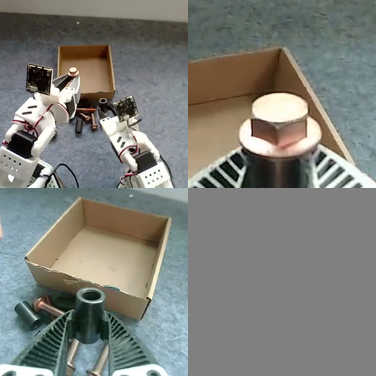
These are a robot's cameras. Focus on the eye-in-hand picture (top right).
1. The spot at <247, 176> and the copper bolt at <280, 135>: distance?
1.5 centimeters.
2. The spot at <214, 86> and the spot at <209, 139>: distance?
4.4 centimeters.
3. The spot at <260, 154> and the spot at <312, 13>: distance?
39.4 centimeters.
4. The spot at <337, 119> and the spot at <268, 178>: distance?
27.6 centimeters.
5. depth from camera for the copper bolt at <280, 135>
11.6 centimeters.
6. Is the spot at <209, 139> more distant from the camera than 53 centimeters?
No.
